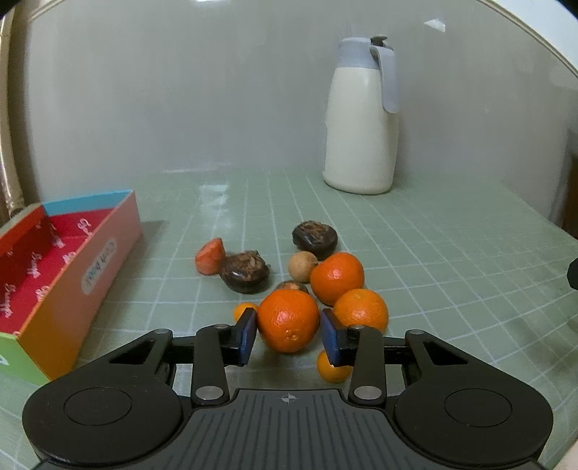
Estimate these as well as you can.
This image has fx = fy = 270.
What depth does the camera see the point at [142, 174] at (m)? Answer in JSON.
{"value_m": 0.513}
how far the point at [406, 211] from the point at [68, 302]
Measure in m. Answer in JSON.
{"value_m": 0.429}
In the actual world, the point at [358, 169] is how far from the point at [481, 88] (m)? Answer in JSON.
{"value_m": 0.458}
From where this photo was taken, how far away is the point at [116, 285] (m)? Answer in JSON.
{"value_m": 0.225}
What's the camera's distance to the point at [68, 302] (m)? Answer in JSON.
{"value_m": 0.147}
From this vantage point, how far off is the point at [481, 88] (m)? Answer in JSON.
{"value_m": 0.452}
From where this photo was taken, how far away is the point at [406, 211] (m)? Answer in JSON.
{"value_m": 0.387}
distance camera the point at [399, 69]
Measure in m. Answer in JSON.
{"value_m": 0.442}
